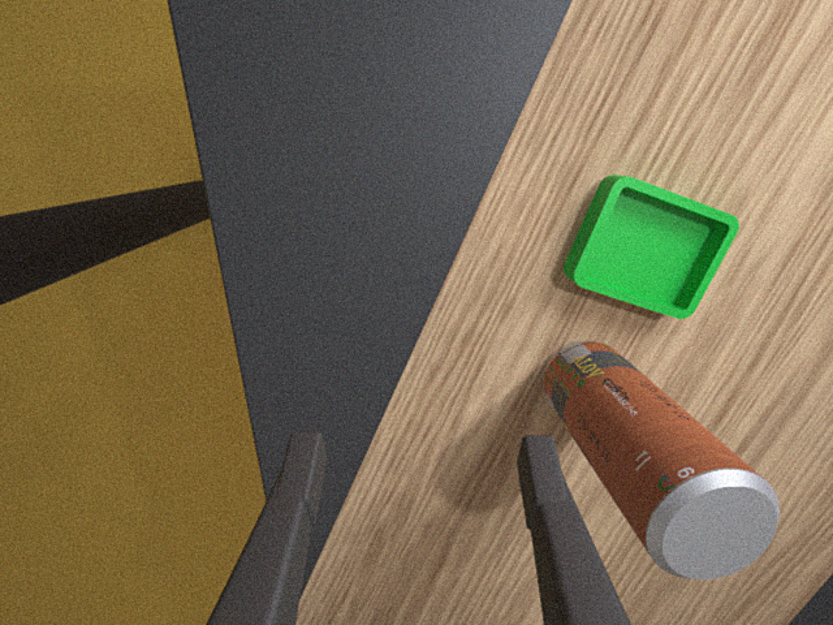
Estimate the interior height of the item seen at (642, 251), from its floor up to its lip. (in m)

0.01m

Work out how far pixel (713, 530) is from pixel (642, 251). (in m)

0.15m

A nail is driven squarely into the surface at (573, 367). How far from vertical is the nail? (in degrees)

90°

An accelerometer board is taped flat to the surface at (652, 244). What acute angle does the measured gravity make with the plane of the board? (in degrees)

90°

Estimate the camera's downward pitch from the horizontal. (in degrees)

71°

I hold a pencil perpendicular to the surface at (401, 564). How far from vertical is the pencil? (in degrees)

0°

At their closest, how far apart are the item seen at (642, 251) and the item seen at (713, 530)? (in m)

0.03m

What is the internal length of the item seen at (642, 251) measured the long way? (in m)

0.07m

